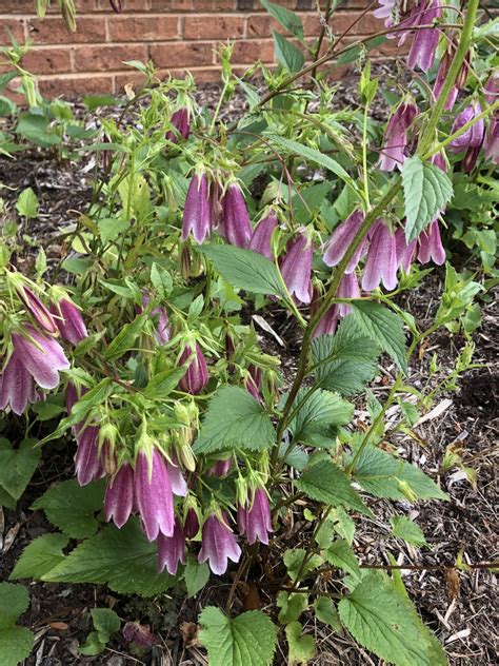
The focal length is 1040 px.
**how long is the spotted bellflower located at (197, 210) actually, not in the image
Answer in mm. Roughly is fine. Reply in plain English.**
The longest measurement of the spotted bellflower located at (197, 210) is around 50 mm.

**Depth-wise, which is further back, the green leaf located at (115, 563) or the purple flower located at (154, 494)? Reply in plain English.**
Ranking the green leaf located at (115, 563) and the purple flower located at (154, 494) by depth, the farther comes out as the green leaf.

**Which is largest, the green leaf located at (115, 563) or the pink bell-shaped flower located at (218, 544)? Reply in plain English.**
Of the green leaf located at (115, 563) and the pink bell-shaped flower located at (218, 544), the object with the longer maximum extent is the green leaf.

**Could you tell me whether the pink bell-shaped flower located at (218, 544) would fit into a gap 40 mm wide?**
Yes

